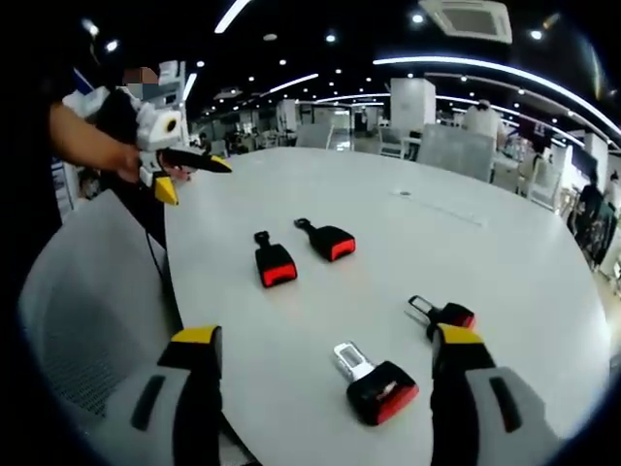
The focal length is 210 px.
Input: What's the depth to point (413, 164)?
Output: 96.8 centimeters, roughly.
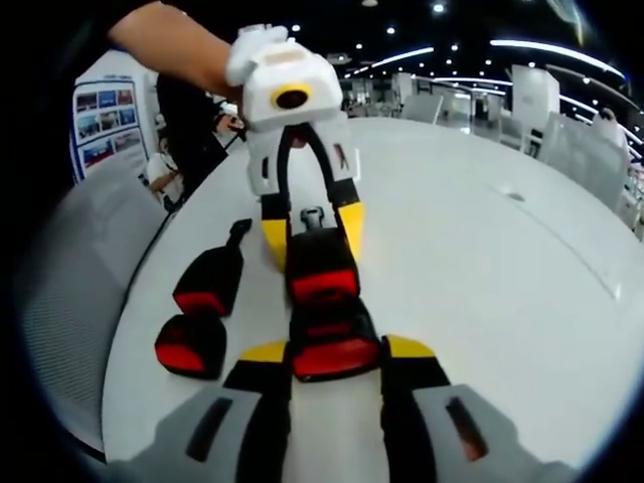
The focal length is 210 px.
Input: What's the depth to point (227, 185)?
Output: 43.5 centimeters, roughly.
